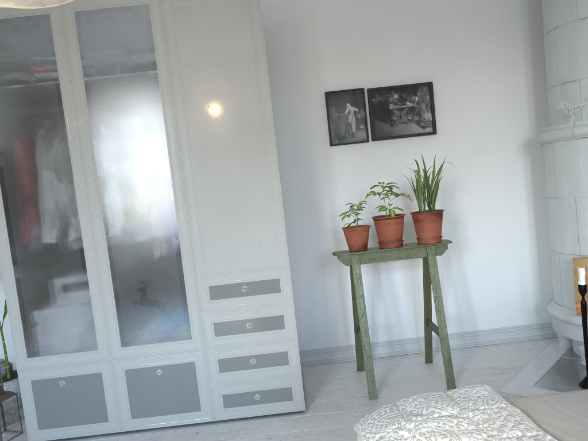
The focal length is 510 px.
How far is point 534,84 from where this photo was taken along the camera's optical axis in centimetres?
327

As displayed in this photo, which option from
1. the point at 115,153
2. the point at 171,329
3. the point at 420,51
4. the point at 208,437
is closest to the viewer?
the point at 208,437

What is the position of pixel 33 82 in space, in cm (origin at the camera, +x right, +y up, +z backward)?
(-272, 153, -531)

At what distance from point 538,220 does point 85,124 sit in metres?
2.80

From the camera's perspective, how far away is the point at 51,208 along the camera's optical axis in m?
5.10

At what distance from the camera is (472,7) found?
3.22m

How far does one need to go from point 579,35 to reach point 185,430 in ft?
9.49

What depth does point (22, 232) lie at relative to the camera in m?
5.13

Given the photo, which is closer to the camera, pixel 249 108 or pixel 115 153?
pixel 249 108

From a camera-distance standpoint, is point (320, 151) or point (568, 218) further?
point (320, 151)

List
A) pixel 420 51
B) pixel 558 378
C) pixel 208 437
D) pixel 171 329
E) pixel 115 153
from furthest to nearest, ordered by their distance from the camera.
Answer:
pixel 115 153
pixel 171 329
pixel 420 51
pixel 558 378
pixel 208 437

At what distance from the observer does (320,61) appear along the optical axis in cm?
322

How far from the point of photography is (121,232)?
16.3 ft

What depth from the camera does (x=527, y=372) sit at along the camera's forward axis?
9.28 ft

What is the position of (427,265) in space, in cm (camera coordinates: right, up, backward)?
(77, -20, -294)

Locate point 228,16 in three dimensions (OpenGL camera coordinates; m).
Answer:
(-0.32, 1.03, -2.47)

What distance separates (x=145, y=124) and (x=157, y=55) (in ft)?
9.51

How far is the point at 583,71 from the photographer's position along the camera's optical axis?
8.79 ft

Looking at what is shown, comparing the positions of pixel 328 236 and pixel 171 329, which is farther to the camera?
pixel 171 329

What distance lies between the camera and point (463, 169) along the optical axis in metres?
3.30

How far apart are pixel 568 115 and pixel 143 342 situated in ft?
13.4

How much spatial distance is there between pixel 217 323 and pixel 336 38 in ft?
6.28

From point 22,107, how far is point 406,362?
4.77m
